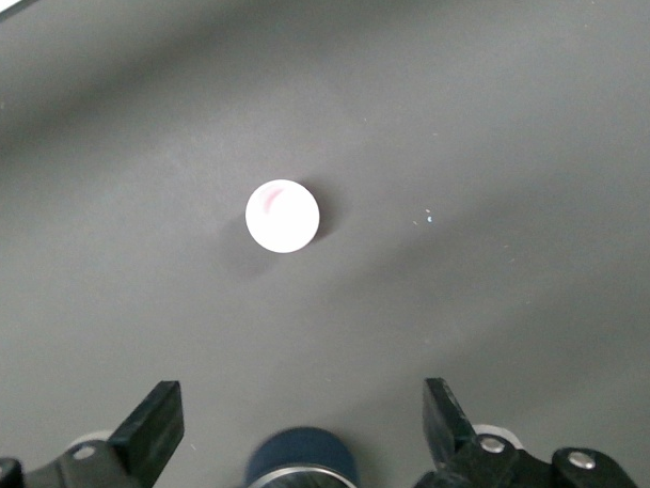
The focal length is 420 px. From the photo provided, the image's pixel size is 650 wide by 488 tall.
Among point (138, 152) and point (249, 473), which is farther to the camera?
point (249, 473)

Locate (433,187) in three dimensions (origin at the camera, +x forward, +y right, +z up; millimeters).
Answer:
(526, 138, 72)

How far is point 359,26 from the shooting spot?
0.487m

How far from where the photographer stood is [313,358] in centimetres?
55.8

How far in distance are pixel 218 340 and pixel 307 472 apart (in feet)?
0.660

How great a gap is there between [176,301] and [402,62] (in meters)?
0.411

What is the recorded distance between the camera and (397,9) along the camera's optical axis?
19.14 inches

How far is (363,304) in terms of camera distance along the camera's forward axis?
548 millimetres

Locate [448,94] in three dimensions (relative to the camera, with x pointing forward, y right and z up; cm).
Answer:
(50.6, 15.2, 18.3)

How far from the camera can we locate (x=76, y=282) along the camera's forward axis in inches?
20.63

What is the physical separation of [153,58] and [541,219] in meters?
0.522

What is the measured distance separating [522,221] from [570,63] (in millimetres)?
201

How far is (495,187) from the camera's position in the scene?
0.530 m

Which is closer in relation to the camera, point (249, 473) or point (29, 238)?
point (29, 238)

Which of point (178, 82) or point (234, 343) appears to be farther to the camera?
point (234, 343)

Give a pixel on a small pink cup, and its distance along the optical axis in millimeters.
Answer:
[282,216], 519 millimeters

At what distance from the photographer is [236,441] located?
1.885 ft

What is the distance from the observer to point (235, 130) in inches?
19.74
